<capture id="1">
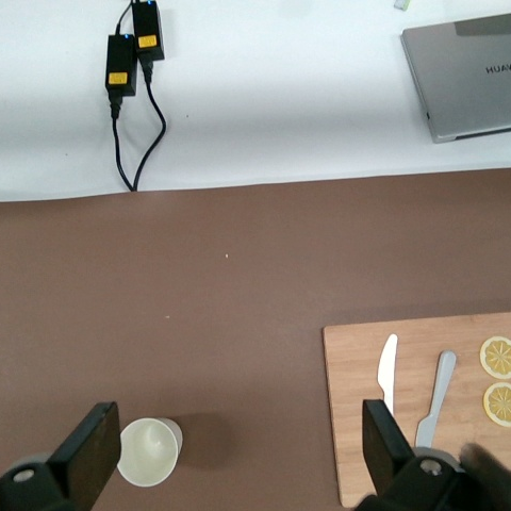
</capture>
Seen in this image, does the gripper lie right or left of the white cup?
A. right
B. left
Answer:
A.
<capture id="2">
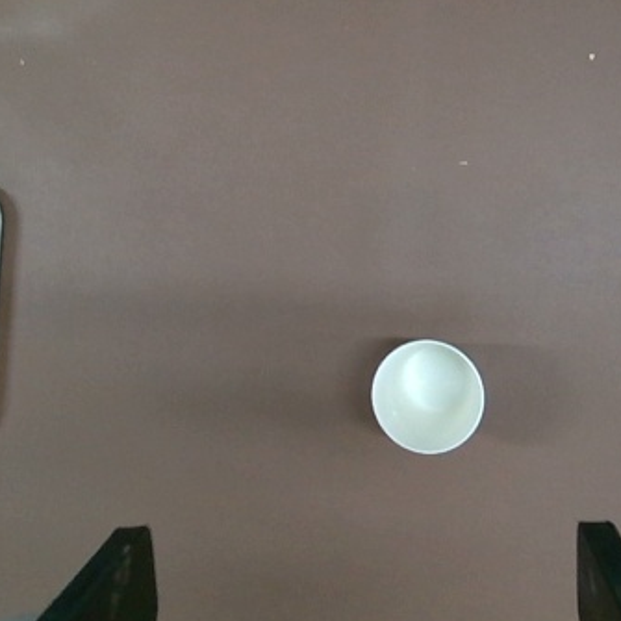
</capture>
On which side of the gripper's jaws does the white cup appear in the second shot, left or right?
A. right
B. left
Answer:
A.
